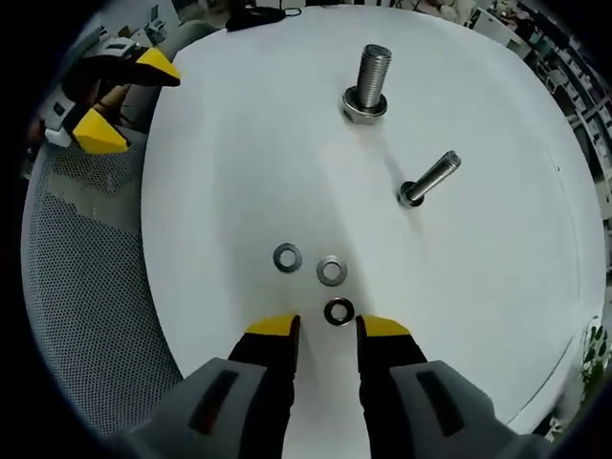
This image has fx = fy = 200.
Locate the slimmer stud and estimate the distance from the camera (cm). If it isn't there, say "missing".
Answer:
[429, 179], 10.0 centimeters
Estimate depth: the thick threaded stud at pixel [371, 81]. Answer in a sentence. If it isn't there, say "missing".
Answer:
The camera is separated from the thick threaded stud at pixel [371, 81] by 10.6 centimeters.
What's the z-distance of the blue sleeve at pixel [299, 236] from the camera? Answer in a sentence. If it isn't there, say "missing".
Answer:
missing
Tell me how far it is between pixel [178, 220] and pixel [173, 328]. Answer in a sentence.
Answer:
The straight-line distance between pixel [178, 220] and pixel [173, 328] is 9.2 centimeters.
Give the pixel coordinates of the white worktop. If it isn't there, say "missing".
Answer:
[229, 172]
